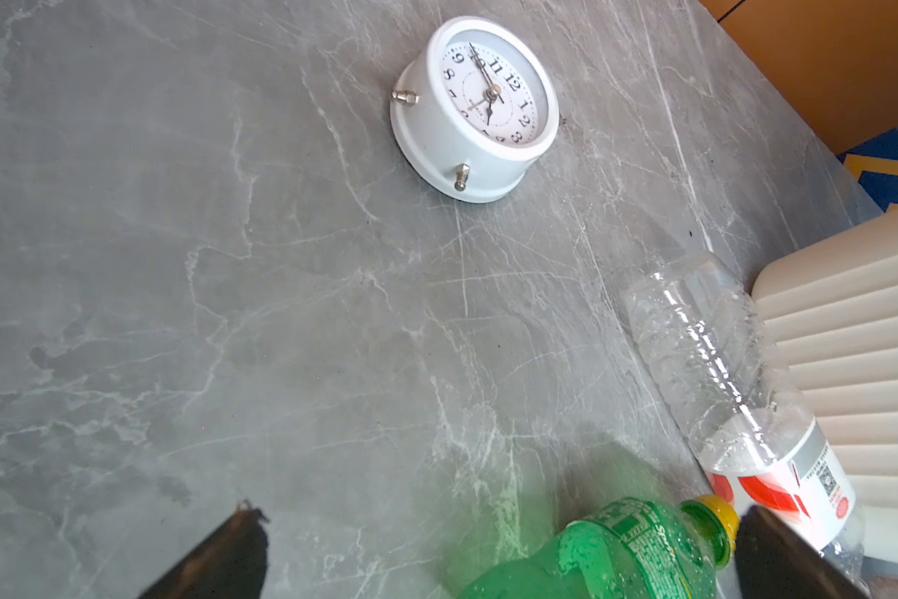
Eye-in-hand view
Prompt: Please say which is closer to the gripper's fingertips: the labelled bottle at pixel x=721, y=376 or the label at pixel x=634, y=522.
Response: The label

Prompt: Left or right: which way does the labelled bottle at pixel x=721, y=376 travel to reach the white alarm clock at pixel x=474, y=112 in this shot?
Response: Left

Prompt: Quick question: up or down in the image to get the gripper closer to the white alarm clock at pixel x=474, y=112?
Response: Up

